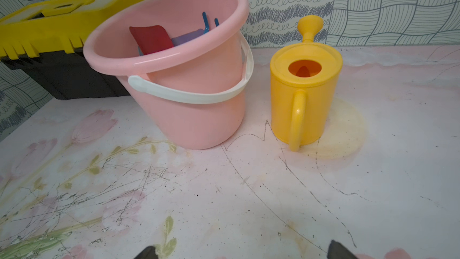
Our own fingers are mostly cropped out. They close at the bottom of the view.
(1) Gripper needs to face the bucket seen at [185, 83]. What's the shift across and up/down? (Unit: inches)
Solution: left 2.6 inches, up 2.4 inches
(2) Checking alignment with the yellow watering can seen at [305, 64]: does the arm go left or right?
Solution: right
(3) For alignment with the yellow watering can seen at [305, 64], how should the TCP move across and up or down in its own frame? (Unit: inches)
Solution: right 3.4 inches, up 3.0 inches
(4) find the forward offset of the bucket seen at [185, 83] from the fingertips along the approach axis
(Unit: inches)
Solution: 6.1 inches
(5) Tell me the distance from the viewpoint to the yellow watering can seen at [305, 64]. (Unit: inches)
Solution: 9.8 inches
